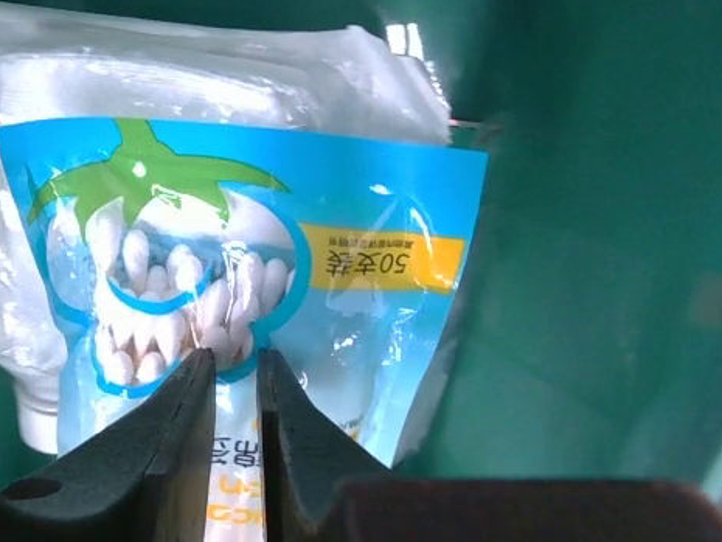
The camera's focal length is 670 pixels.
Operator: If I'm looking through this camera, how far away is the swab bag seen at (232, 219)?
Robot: Approx. 5.4 inches.
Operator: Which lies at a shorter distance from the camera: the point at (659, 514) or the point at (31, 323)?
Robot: The point at (659, 514).
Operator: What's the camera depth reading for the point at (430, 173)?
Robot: Approx. 5.7 inches.
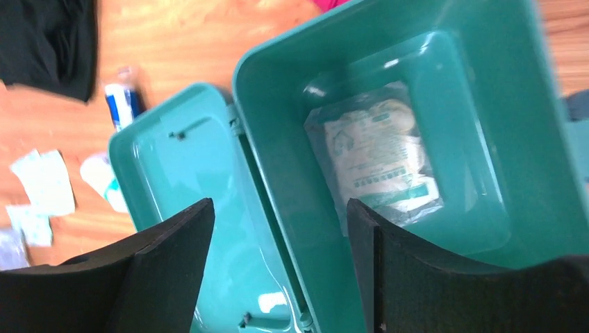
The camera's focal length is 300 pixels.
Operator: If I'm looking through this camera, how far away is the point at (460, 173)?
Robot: Approx. 9.9 inches.
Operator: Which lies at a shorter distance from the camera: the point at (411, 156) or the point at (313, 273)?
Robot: The point at (313, 273).
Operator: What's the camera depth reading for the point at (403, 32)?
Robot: Approx. 9.2 inches.
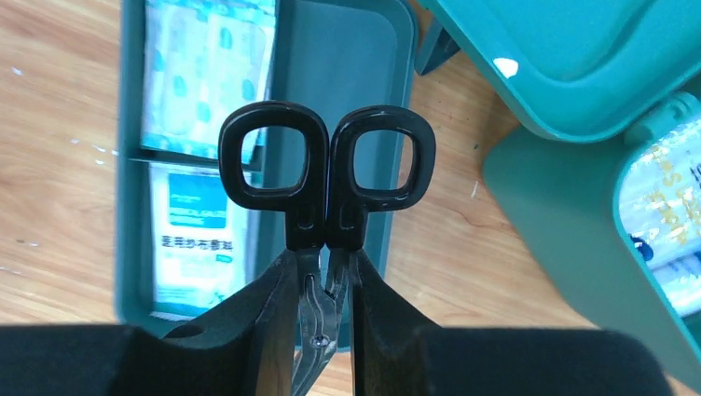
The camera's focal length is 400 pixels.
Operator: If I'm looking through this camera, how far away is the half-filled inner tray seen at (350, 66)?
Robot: Approx. 9.7 inches.
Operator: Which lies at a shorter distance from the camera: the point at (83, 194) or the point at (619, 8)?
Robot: The point at (619, 8).
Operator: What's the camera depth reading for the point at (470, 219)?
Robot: Approx. 10.9 inches.
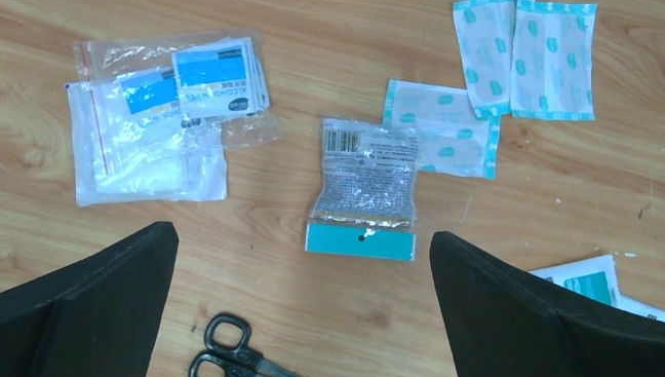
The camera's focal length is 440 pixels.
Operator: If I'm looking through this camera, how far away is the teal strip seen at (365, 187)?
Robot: Approx. 12.5 inches.
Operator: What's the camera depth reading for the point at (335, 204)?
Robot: Approx. 12.5 inches.
